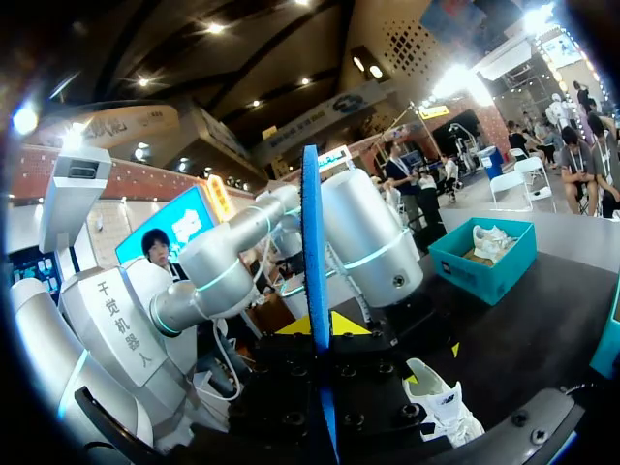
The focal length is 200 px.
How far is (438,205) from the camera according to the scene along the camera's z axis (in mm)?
1990

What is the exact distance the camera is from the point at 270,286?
218.2 cm

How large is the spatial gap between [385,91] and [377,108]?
676 millimetres

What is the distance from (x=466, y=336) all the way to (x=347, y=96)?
727.9 cm

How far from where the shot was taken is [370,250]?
250 mm

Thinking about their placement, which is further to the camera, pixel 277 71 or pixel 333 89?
pixel 333 89

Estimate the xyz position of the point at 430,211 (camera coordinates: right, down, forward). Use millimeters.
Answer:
(1254, -312, 2157)

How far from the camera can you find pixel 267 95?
5019 millimetres

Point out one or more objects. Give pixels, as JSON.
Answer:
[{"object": "insole", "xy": [312, 292]}]

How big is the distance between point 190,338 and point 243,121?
23.070 ft

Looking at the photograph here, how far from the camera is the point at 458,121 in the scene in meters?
4.601

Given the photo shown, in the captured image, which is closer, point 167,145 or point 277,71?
point 167,145

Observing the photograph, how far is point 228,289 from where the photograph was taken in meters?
0.370

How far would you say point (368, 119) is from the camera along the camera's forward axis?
6.054m

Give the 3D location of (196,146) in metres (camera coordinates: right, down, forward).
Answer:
(-3.061, -2.190, 3.829)

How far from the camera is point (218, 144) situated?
4.612 metres

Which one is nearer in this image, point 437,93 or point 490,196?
point 490,196

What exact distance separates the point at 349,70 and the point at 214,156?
524.1cm
